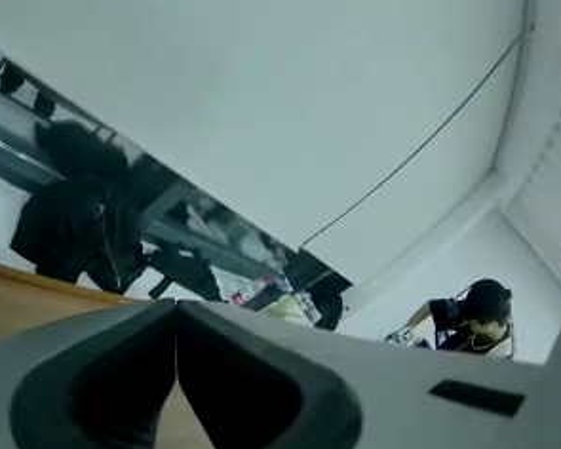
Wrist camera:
The distance from the camera to the spot at pixel 274,134 is 33 inches.
The camera's distance to the spot at pixel 267,212 comes out to 44 inches.
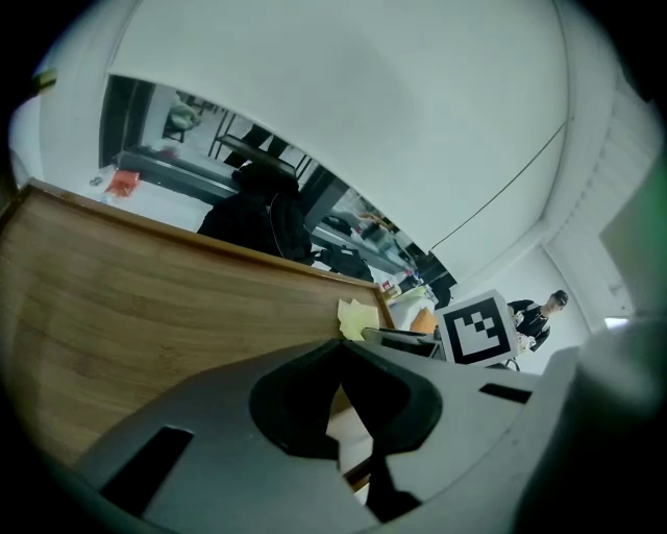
The distance from the camera to the spot at pixel 300,255 is 25 inches.
The camera's distance to the spot at pixel 366,141 comes out to 16 inches.
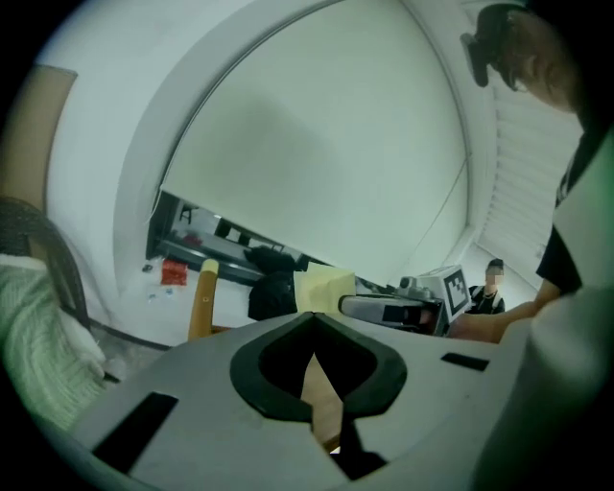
The distance from the camera to the spot at pixel 265,301 is 27 inches.
The camera's distance to the spot at pixel 362,206 comes out to 28 inches.
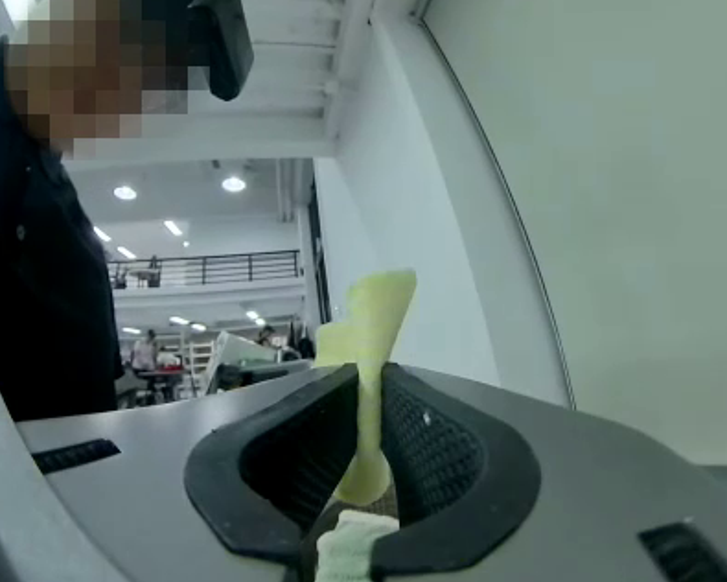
The distance from the camera to the spot at pixel 569,398 is 25 inches.
The camera's distance to the spot at pixel 597,337 comes out to 22 inches.
